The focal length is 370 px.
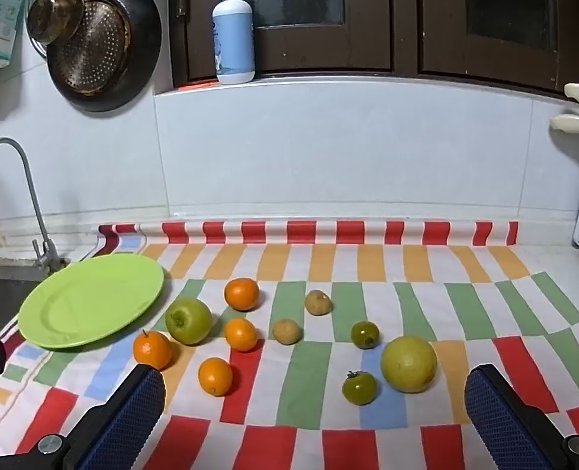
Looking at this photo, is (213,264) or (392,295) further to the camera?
(213,264)

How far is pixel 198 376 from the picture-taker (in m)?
0.321

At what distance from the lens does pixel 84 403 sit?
28.4cm

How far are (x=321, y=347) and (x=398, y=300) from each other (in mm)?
123

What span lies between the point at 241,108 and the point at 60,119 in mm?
348

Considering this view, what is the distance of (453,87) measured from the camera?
465 millimetres

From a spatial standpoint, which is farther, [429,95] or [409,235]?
[409,235]

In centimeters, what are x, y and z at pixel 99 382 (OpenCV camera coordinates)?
(-19.4, 14.4, 31.0)

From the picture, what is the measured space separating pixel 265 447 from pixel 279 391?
0.201ft

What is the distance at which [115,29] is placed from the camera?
43.2 centimetres

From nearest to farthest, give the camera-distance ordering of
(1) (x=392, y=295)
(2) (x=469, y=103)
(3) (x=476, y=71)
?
(1) (x=392, y=295)
(2) (x=469, y=103)
(3) (x=476, y=71)

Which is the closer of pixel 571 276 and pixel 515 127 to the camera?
pixel 571 276

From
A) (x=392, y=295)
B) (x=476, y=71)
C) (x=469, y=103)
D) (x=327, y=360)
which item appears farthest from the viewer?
(x=476, y=71)

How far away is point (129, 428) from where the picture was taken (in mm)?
80

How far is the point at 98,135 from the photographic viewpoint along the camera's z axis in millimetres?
554

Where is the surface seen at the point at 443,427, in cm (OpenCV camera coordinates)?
(12.3, 15.5, 24.5)

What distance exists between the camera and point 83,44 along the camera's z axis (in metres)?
0.443

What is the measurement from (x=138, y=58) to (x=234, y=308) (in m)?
0.389

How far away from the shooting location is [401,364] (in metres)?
0.276

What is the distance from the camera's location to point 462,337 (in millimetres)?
344

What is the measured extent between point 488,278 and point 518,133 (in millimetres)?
239

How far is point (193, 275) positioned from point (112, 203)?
245mm

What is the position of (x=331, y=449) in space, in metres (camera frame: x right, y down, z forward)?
(0.030, 0.163, 0.242)
